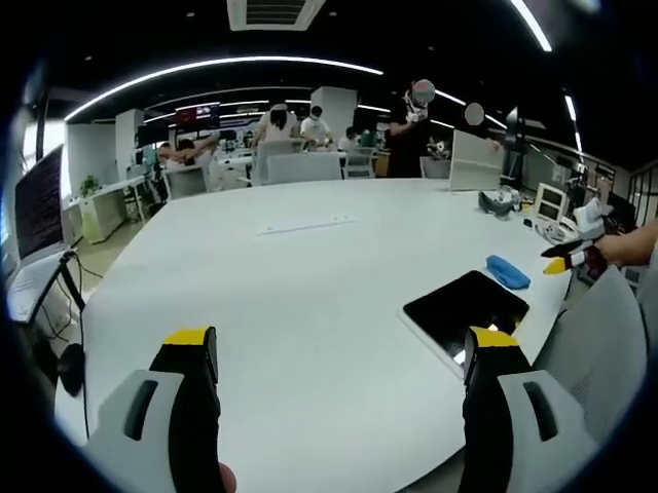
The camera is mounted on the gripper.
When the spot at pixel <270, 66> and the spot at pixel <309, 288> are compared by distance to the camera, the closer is the spot at pixel <309, 288>.
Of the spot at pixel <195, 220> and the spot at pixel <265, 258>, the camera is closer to the spot at pixel <265, 258>.
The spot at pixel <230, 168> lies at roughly 2042 mm from the camera.
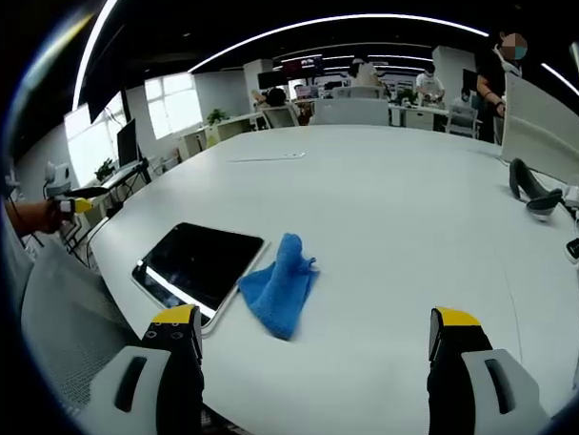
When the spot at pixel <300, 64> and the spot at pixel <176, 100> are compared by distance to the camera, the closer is the spot at pixel <300, 64>.
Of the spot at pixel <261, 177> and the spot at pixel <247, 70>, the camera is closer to the spot at pixel <261, 177>.
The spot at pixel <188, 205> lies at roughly 463 mm from the camera.
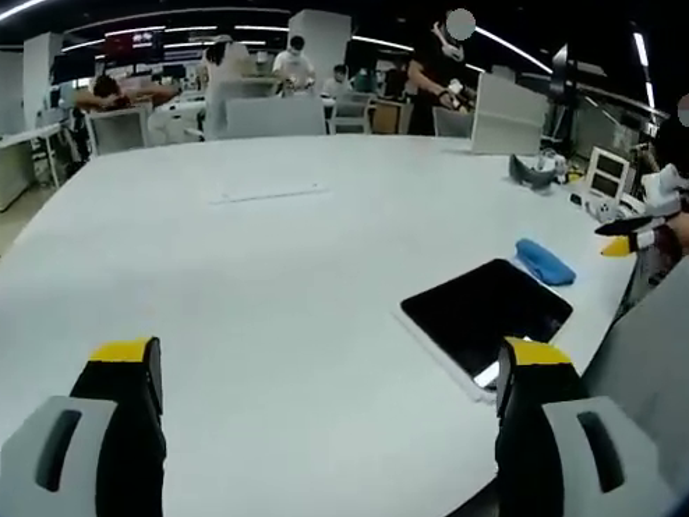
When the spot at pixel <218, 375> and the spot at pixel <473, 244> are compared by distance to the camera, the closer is the spot at pixel <218, 375>.
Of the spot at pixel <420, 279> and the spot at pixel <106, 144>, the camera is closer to the spot at pixel <420, 279>.
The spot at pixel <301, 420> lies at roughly 220 mm from the camera.
